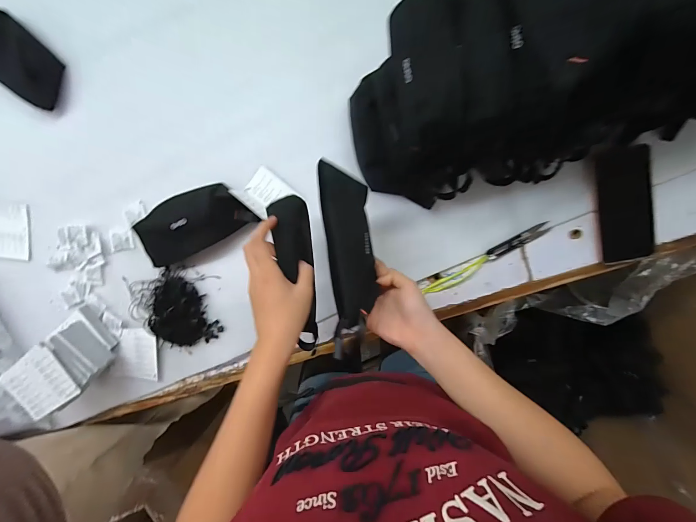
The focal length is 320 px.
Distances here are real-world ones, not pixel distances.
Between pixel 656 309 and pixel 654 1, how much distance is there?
0.874 meters

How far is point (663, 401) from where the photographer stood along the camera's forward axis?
0.905 metres

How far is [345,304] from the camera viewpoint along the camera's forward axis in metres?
0.379

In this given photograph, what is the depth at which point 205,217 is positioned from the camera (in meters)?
0.508

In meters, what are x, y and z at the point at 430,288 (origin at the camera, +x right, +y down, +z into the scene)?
(0.135, 0.045, 0.535)

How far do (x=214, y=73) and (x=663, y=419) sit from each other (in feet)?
4.601

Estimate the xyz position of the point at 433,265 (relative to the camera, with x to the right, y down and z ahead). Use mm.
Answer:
(141, 8, 533)

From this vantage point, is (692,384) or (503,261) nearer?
(503,261)

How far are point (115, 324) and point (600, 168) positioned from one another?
2.771 feet

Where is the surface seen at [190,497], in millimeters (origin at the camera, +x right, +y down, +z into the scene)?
(-153, 230, 315)

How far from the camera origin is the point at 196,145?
1.871 ft

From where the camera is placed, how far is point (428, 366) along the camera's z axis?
385 mm

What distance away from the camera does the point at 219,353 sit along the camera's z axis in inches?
22.80

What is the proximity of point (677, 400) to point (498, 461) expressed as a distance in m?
1.032

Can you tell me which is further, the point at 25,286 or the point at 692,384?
the point at 692,384

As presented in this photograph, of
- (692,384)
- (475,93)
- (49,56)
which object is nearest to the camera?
(475,93)

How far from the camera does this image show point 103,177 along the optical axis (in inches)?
21.94

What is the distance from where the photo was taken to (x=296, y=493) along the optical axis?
0.221 m

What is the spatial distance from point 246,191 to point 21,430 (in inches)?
24.02

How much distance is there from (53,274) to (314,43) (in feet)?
2.090

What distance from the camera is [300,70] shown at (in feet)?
1.948

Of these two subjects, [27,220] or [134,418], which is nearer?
[27,220]

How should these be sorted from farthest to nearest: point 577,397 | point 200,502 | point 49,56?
point 577,397
point 49,56
point 200,502
